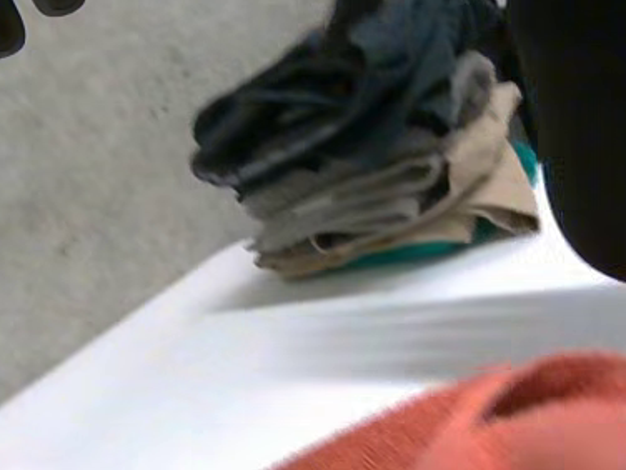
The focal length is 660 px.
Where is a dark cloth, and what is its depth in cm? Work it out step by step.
Pixel: (323, 104)
Opposite edges: (319, 37), (383, 162)
Size in pixels = √((383 - 319)² + (162 - 37)²) = 140 px
Real size ≈ 9.8 cm
Depth = focal length × real size / size in pixels = 660 × 9.8 / 140 = 46.2 cm
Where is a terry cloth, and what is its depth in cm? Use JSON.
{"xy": [471, 82], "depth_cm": 52.1}
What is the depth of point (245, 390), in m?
0.426
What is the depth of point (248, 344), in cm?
50.2
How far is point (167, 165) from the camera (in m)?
0.871
